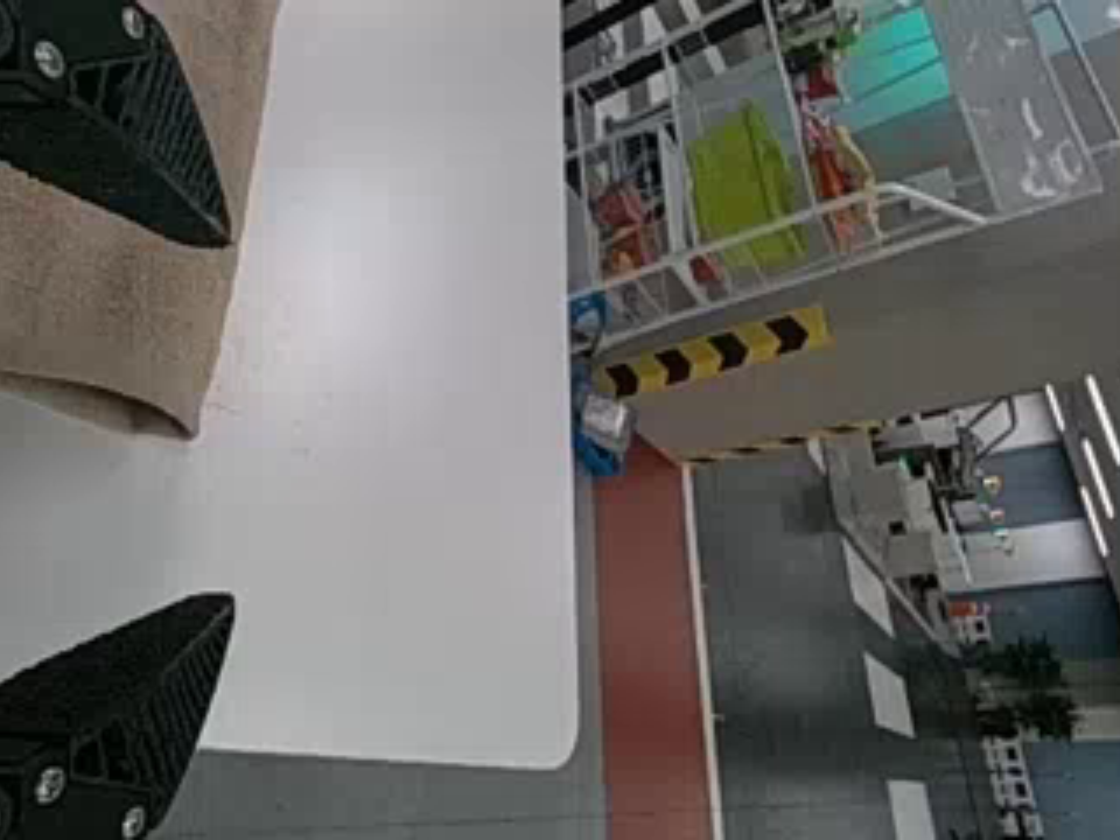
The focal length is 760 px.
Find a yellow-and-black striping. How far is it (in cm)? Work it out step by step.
Location: (778, 337)
Edges: (603, 384), (825, 323)
Apparent size = √((825 - 603)² + (384 - 323)²) = 230 px
Physical size ≈ 74.5 cm
Depth = focal length · physical size / apparent size = 760 · 74.5 / 230 = 246.2 cm
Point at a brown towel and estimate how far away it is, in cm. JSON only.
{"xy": [47, 295], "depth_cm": 27.1}
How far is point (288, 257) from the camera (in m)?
0.392
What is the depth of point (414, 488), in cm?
43.5
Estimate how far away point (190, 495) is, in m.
0.311
